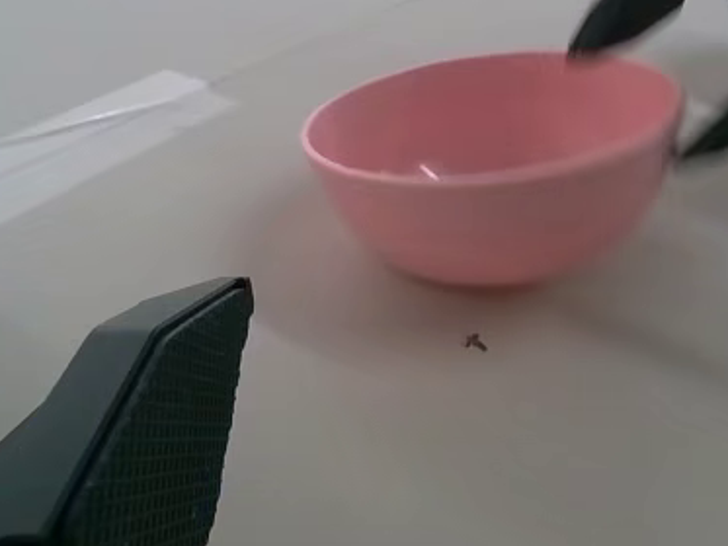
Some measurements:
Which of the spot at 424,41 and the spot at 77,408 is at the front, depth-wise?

the spot at 77,408

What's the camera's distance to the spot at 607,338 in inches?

approx. 10.2 inches

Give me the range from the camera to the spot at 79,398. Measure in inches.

approx. 2.8 inches

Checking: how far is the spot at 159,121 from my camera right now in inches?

approx. 15.3 inches

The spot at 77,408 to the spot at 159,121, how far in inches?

approx. 13.3 inches

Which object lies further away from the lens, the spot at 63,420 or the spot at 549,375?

the spot at 549,375

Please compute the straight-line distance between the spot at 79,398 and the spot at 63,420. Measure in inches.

approx. 0.1 inches

